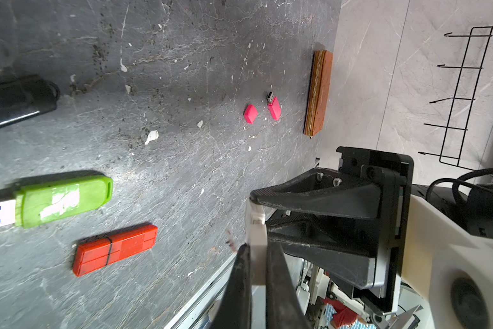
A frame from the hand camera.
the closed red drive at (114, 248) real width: 0.8 in.
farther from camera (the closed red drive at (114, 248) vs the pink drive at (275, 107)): The pink drive.
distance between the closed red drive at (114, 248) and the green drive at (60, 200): 2.1 in.
